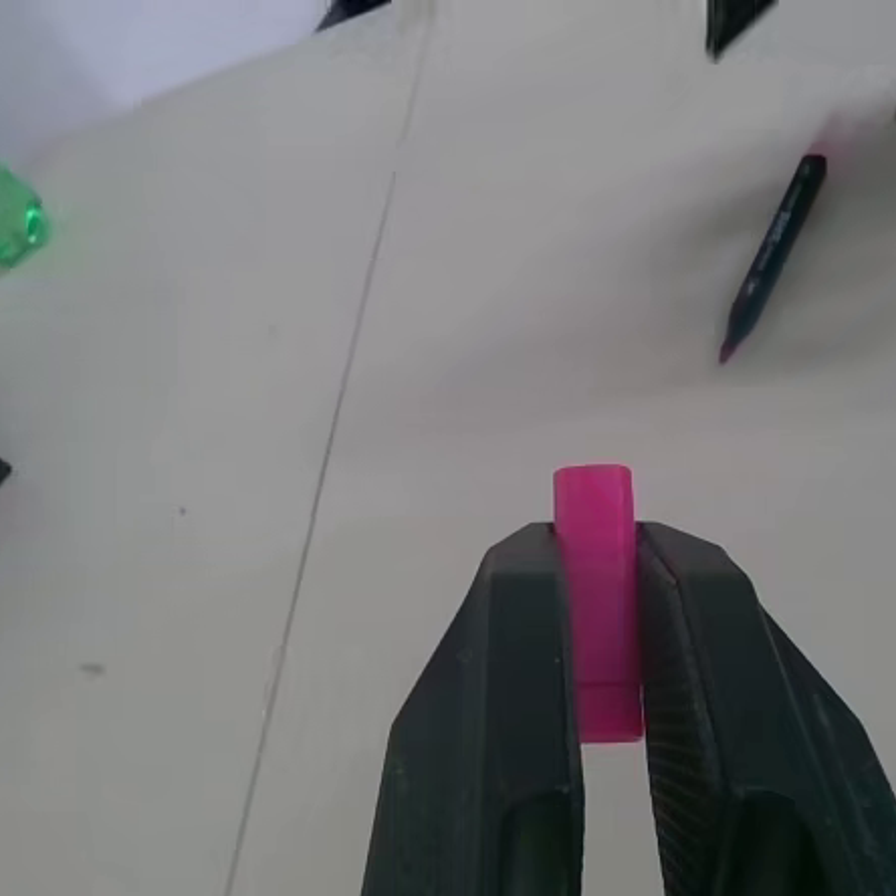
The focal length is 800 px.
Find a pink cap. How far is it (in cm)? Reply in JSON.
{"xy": [594, 493], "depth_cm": 9.3}
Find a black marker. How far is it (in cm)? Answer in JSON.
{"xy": [792, 212], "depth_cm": 28.2}
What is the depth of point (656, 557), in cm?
8.6
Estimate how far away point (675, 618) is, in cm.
7.4
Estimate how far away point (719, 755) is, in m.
0.061
